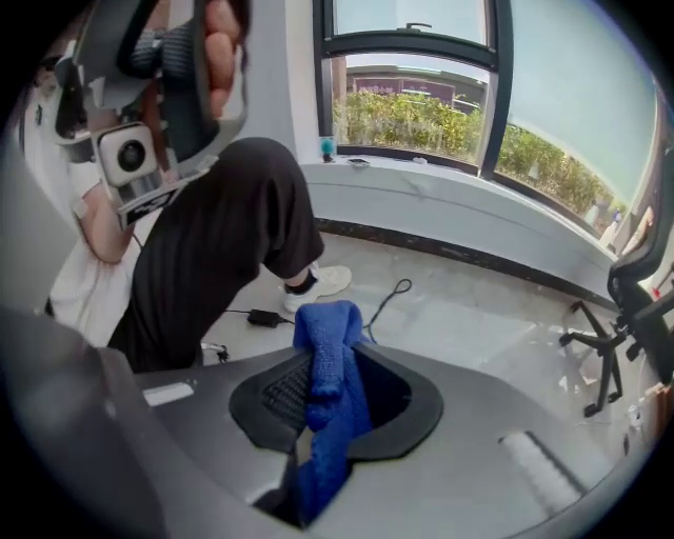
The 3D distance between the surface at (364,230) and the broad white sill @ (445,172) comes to 49 cm.
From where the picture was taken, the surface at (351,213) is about 78 cm away.
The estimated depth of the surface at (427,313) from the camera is 54 cm.
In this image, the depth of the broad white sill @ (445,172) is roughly 59 cm.
